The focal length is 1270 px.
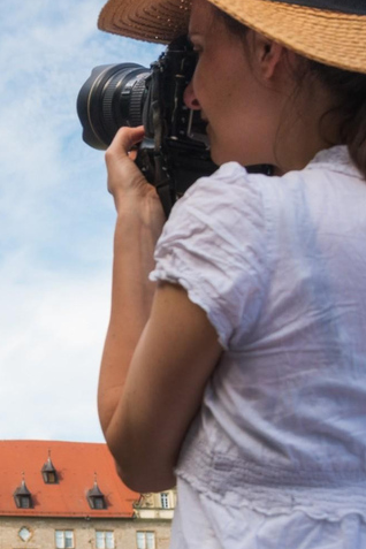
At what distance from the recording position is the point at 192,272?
3.22ft

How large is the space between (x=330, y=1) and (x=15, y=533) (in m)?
40.5

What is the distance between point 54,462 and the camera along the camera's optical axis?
42.9 metres

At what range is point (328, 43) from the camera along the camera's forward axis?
1.13m

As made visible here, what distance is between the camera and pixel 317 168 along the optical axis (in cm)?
109

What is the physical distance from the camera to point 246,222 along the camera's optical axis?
987mm

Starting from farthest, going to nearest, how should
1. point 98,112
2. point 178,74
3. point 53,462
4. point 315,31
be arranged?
point 53,462, point 98,112, point 178,74, point 315,31

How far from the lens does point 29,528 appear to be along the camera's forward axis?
4071 cm

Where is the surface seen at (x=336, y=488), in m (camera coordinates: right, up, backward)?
(0.12, -0.16, -0.98)

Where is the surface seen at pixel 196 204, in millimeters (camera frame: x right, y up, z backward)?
(11, 56, -1016)

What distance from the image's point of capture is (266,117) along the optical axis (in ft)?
3.93

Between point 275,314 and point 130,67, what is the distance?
3.11 ft

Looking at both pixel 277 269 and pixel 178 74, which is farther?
pixel 178 74

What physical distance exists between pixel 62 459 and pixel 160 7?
42.4 meters

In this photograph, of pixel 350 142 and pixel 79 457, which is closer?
pixel 350 142

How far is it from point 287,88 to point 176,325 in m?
0.31

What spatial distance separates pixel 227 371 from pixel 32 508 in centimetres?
4081

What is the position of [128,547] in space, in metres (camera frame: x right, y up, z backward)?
(-1.75, -8.77, -40.95)

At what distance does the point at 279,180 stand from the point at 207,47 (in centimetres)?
29

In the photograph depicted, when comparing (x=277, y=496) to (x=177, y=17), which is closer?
(x=277, y=496)

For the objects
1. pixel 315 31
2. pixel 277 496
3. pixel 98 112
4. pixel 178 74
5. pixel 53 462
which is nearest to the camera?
pixel 277 496

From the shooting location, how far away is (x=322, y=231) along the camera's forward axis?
100 centimetres

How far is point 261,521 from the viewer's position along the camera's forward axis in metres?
0.98
